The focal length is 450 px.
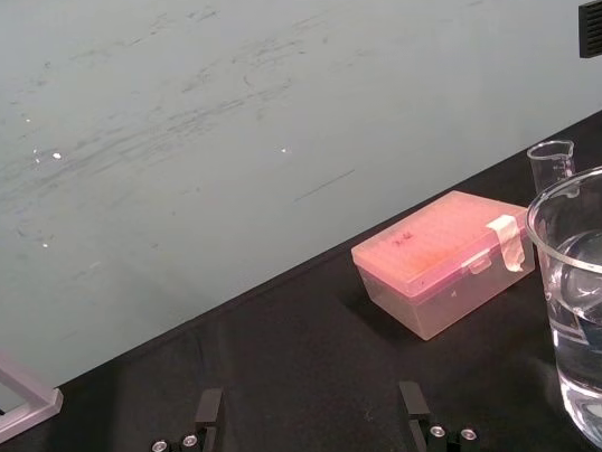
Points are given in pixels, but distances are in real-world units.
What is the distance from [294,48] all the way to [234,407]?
50.2cm

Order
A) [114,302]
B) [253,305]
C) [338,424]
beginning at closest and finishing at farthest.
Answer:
[338,424], [253,305], [114,302]

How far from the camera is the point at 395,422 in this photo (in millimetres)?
257

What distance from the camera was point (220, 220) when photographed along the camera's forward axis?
0.685 meters

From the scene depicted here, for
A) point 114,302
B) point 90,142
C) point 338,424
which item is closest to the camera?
point 338,424

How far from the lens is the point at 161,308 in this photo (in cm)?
69.9

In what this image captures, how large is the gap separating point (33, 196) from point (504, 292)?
565mm

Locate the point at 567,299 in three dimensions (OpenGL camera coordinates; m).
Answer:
(0.104, -0.029, -0.172)

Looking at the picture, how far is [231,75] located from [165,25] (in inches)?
4.09

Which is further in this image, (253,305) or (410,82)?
(410,82)

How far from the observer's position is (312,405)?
0.289 metres

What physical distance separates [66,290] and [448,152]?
0.659 metres

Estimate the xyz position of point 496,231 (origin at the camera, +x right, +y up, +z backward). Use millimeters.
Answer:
(129, -3, -294)

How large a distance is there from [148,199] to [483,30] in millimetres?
598

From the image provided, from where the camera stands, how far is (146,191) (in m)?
0.626

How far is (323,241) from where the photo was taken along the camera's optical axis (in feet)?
2.482

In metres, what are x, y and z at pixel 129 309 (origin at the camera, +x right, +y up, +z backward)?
(-0.266, -0.129, -0.681)

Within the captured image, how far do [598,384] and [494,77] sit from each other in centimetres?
70.1

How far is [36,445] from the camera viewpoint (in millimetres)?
357

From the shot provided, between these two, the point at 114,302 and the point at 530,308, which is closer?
the point at 530,308

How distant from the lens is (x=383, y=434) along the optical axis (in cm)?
25.2

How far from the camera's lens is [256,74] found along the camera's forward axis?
0.628m

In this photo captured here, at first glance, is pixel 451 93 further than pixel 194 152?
Yes
